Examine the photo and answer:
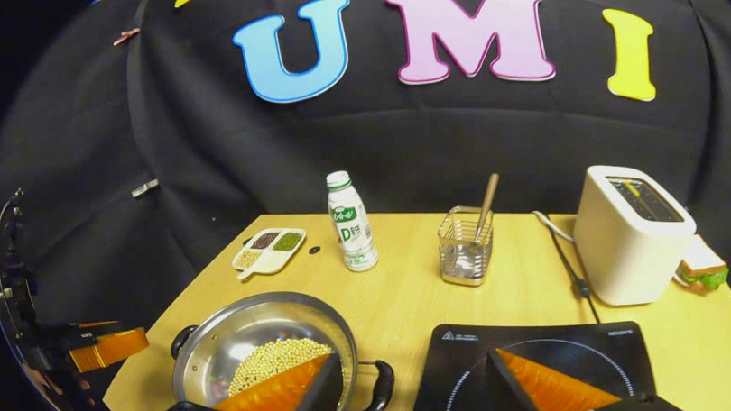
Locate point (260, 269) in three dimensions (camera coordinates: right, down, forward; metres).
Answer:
(-0.230, 0.148, 0.580)

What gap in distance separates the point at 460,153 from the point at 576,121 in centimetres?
32.7

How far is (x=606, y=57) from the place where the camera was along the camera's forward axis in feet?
1.435

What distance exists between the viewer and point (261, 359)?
0.340 meters

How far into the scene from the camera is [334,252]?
2.007 ft

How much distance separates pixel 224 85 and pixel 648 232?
0.983m

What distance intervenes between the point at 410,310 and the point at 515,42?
0.692 metres

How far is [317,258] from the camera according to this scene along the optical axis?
60.4cm

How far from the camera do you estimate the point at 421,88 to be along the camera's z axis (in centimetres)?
63.8

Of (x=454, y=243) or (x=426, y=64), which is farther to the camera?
(x=426, y=64)

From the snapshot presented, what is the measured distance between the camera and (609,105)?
19.63 inches

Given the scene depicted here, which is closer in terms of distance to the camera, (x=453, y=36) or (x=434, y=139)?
(x=453, y=36)

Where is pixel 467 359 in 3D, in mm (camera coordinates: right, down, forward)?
(109, 196, 266)

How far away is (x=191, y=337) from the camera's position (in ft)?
1.057

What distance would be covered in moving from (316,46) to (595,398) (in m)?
0.817

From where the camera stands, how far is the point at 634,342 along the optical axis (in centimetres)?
19.0

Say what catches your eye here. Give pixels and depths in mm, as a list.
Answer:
- cooktop (544, 342): 250 mm
- white bottle (351, 223): 489 mm
- stick (487, 202): 458 mm
- white toaster (630, 247): 249 mm
- pot (237, 333): 367 mm
